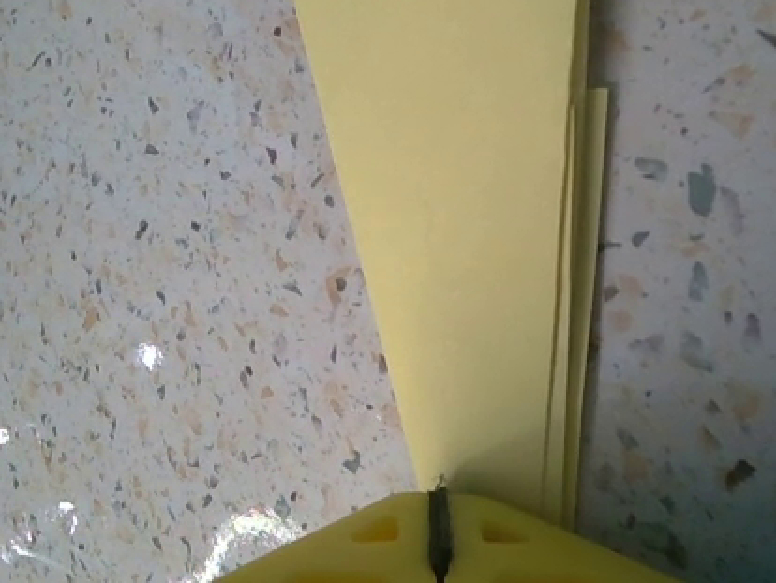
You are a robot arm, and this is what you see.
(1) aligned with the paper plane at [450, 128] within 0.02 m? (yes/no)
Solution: No.
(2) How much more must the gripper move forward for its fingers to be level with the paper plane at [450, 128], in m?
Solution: 0.016 m.
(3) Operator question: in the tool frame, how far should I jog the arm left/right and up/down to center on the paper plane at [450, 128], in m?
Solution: 0.001 m to the right and 0.048 m up.
